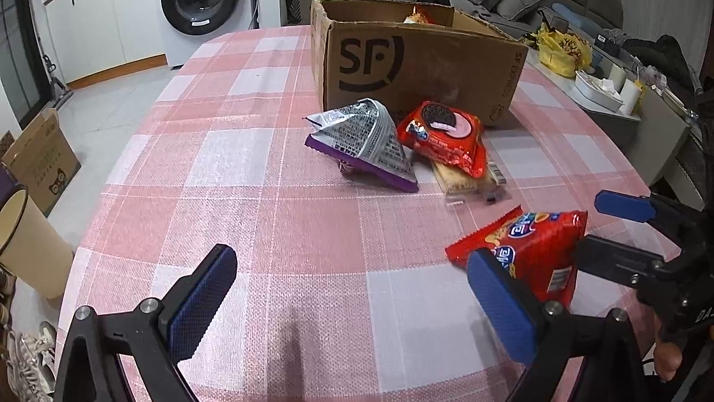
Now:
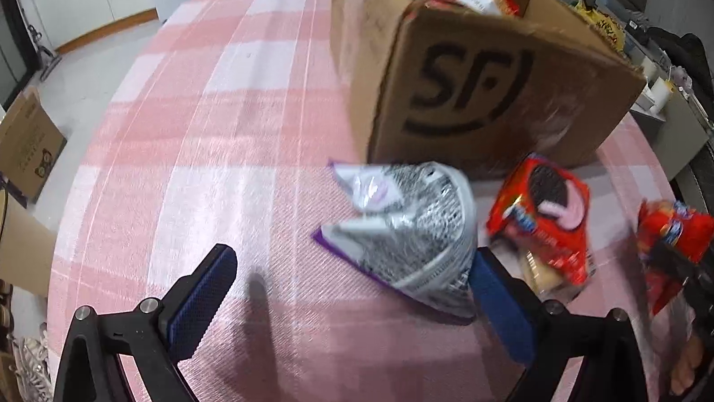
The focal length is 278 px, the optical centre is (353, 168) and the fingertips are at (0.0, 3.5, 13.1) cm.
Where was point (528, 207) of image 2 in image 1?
[421, 124]
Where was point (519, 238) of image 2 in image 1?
[423, 148]
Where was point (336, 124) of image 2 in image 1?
[312, 108]
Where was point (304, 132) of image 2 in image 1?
[292, 112]
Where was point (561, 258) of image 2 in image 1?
[457, 158]
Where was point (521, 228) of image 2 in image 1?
[419, 137]
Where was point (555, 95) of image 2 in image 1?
[432, 62]
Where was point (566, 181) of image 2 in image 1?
[454, 113]
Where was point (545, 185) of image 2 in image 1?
[435, 113]
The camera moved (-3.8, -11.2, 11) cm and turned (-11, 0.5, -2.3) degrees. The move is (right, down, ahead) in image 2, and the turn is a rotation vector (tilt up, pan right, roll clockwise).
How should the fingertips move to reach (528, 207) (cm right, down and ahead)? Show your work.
Match in image 1: (421, 124)
Lens distortion: large, but it mostly cancels out here
With the camera's turn undone = (421, 124) rotated by (11, -0.5, 2.3) degrees = (425, 70)
Shift in y = 70 - 207 = -137 px
Pixels from centre = 70 - 168 = -98 px
Depth = (focal length * move down - pixels from centre * move ahead) / shift = (278 * (-11.2) - (-98) * 11) / (-137) = (-3113.6 - (-1078)) / (-137) = -2035.6 / (-137) = 14.9 cm
Right of the camera: about 11.1 cm
Down from the camera: about 2.5 cm
Offset = (right, down, depth) - fingertips = (11.1, 2.5, 14.9) - (0.0, 3.5, 13.1) = (11.1, -1.0, 1.8) cm
Between the fingers? no
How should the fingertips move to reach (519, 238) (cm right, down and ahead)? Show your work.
Match in image 1: (423, 148)
Lens distortion: too large to triangulate
Depth by eye: about 15.3 cm
Right of the camera: about 10.8 cm
Down from the camera: about 4.6 cm
Offset = (right, down, depth) - fingertips = (10.8, 4.6, 15.3) - (0.0, 3.5, 13.1) = (10.8, 1.1, 2.2) cm
Between the fingers? no
